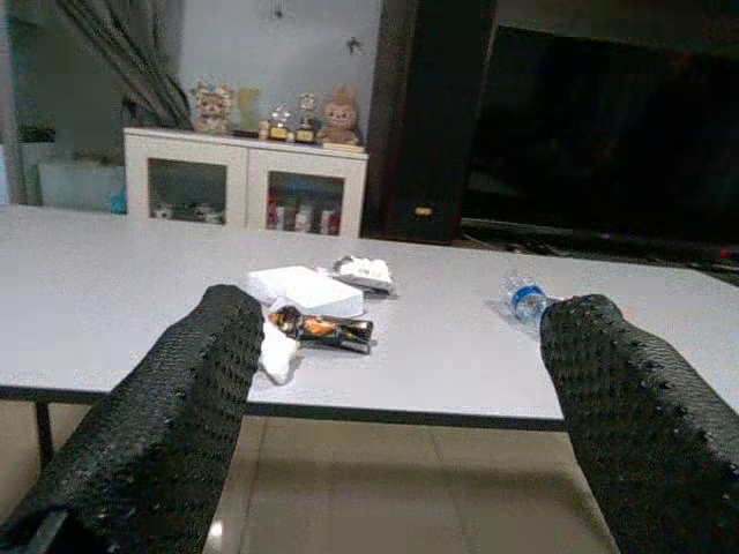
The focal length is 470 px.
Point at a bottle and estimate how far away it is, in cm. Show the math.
Position in the image: (524, 297)
Edge pixels: (511, 309), (535, 284)
Apparent size = sqrt((535 - 511)**2 + (309 - 284)**2) = 35 px
Physical size ~ 5.3 cm
Depth = focal length * physical size / apparent size = 470 * 5.3 / 35 = 71.2 cm
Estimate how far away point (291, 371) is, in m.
0.490
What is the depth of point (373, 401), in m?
0.456
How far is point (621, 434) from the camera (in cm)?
7.4
